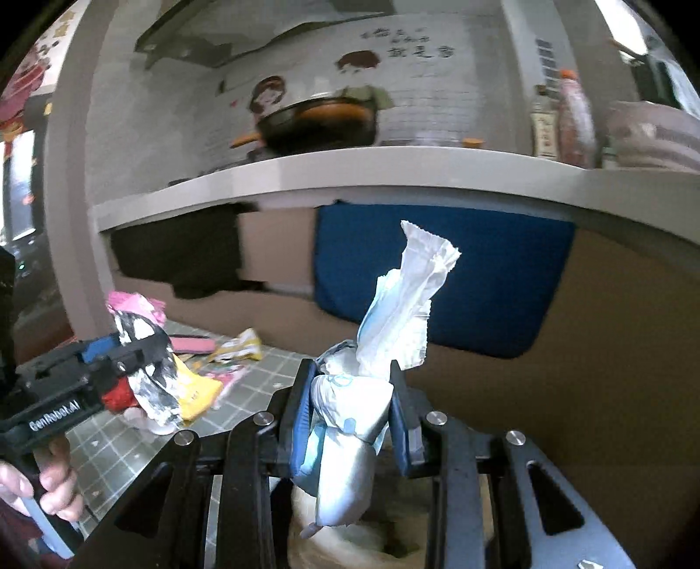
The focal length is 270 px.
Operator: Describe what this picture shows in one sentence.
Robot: A black gripper holds a crumpled white and pale blue piece of packaging, while a second hand-held gripper on the left holds a shiny wrapper over a tiled-pattern surface, with a wok and bottles on a ledge behind.
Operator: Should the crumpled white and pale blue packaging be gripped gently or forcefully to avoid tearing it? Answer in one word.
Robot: Gently
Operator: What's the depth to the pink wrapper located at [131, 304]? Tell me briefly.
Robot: Roughly 0.127 metres from the viewpoint.
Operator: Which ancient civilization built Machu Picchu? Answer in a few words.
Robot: The Inca
